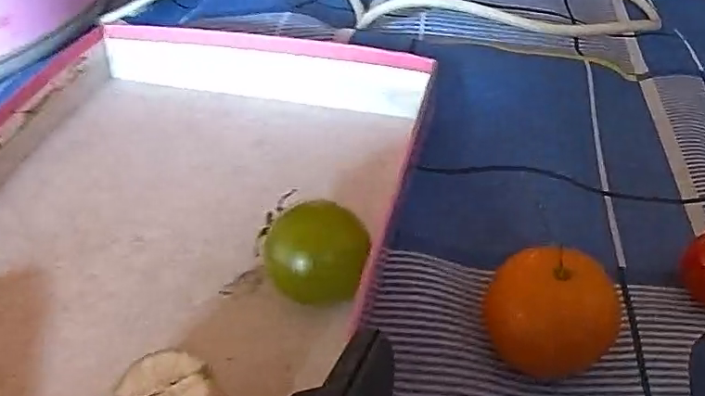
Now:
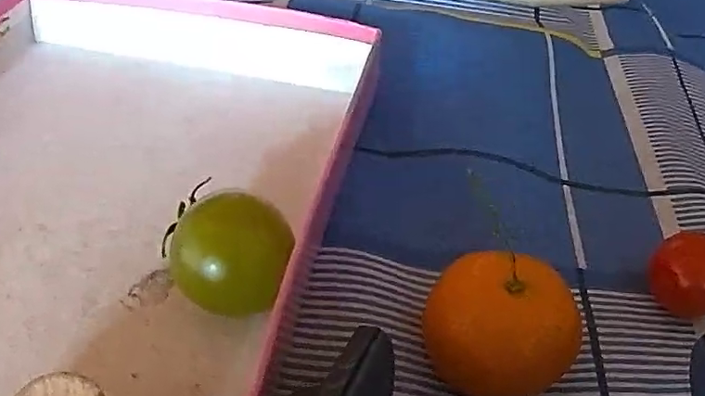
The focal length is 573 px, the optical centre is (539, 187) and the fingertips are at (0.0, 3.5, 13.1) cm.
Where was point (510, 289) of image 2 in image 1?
[558, 276]
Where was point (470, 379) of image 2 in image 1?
[523, 356]
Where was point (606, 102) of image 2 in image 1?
[642, 121]
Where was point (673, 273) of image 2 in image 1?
[702, 266]
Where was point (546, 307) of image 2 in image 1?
[590, 294]
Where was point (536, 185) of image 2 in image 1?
[580, 196]
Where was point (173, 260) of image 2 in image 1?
[265, 258]
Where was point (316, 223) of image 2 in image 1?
[386, 229]
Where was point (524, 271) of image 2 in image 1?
[570, 262]
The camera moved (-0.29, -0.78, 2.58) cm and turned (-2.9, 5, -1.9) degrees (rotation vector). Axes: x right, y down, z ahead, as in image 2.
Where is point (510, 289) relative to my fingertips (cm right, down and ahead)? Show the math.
Match in image 1: (558, 276)
Lens distortion: small
Without the rotation = (558, 276) rotated by (2.9, -5, 1.9) degrees = (506, 246)
Parallax in y = 246 - 289 = -43 px
Pixels from centre = 246 - 187 = 59 px
Depth = (focal length * move down - pixels from centre * move ahead) / parallax = (573 * (-0.78) - 59 * 2.58) / (-43) = (-446.94 - 152.22) / (-43) = -599.16 / (-43) = 13.9 cm
Right of the camera = (x - centre x) * depth / focal length = (510 - 539) * 13.9 / 573 = -0.7 cm
Down from the camera = (y - centre y) * depth / focal length = (289 - 187) * 13.9 / 573 = 2.5 cm
Offset = (right, down, depth) - fingertips = (-0.7, 2.5, 13.9) - (0.0, 3.5, 13.1) = (-0.7, -1.0, 0.8) cm
If I closed now, would that point be between the fingertips? maybe
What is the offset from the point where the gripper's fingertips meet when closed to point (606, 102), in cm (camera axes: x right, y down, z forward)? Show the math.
Match in image 1: (642, 121)
Lens distortion: too large to triangulate
Estimated depth ≈ 27.0 cm
Right of the camera = (x - centre x) * depth / focal length = (606 - 539) * 27.0 / 573 = 3.2 cm
Down from the camera = (y - centre y) * depth / focal length = (102 - 187) * 27.0 / 573 = -4.0 cm
Offset = (right, down, depth) - fingertips = (3.2, -4.0, 27.0) - (0.0, 3.5, 13.1) = (3.2, -7.5, 13.9) cm
If I closed now, would that point be between the fingertips? no
